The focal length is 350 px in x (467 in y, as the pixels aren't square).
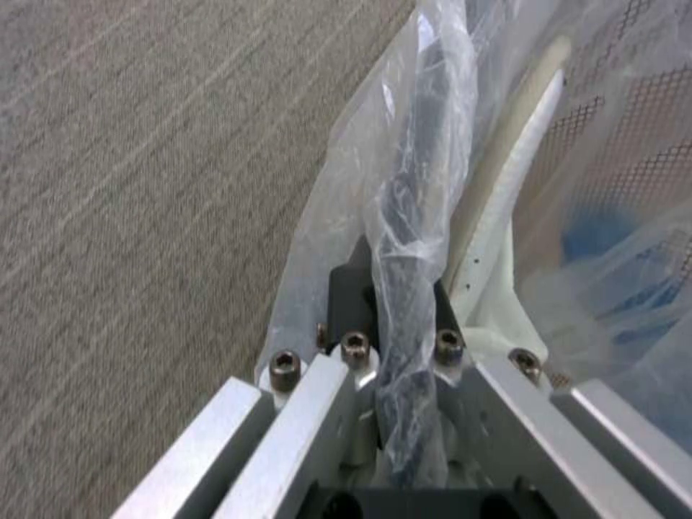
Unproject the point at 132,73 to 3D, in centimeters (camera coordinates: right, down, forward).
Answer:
(-30.2, -20.0, 49.1)

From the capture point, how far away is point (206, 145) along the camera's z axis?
47.7 cm

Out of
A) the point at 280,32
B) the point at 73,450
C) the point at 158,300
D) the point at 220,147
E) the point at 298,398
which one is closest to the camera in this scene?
the point at 298,398

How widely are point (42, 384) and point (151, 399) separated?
0.346ft

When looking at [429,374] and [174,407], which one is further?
[174,407]

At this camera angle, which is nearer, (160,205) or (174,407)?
(174,407)

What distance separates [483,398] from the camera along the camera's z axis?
0.280 ft

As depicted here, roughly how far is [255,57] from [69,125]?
10.14 inches

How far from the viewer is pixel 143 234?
16.60 inches

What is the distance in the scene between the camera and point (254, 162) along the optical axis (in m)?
0.482

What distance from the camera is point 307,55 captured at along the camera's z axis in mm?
559

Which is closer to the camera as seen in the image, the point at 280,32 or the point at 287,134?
the point at 287,134

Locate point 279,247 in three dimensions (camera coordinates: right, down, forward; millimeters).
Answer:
(-85, -15, 447)

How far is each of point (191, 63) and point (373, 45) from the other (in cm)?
28.8

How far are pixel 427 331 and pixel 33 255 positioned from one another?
0.474 metres

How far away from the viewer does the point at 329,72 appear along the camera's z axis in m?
0.556

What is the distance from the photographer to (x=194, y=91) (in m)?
0.501

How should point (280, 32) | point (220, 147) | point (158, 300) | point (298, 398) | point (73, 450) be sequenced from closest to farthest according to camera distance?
point (298, 398), point (73, 450), point (158, 300), point (220, 147), point (280, 32)

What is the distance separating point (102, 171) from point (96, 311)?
0.141 metres

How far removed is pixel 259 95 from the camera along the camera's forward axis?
0.519 metres

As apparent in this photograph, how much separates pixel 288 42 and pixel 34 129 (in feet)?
1.157

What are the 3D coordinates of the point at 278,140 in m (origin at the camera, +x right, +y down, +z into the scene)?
(-0.096, -0.130, 0.500)

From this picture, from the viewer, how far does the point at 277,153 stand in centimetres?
49.3
